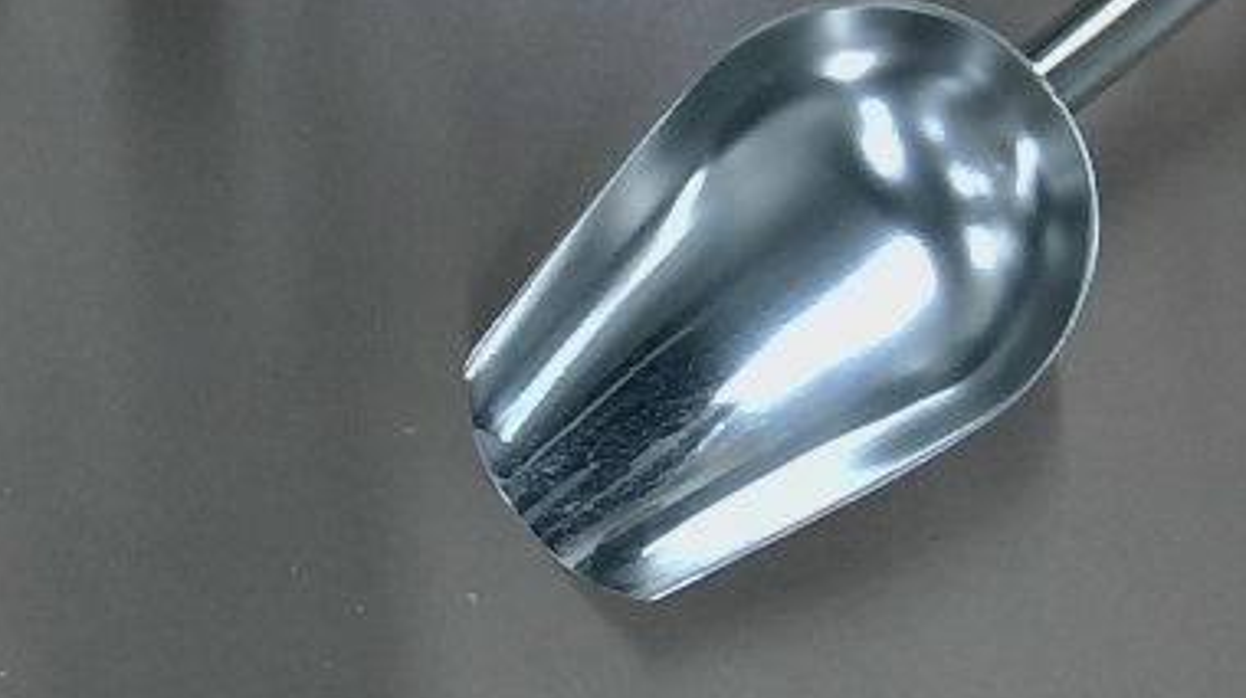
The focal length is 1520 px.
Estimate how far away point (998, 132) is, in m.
0.329
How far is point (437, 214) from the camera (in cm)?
36.6
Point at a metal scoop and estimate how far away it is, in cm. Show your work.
Pixel: (791, 349)
Opposite edges: (825, 7), (1094, 276)
Apparent size = sqrt((1094 - 825)^2 + (276 - 7)^2) = 380 px
True size: about 8.1 cm
Depth = focal length * true size / apparent size = 1520 * 8.1 / 380 = 32.4 cm
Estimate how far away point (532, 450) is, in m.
0.352
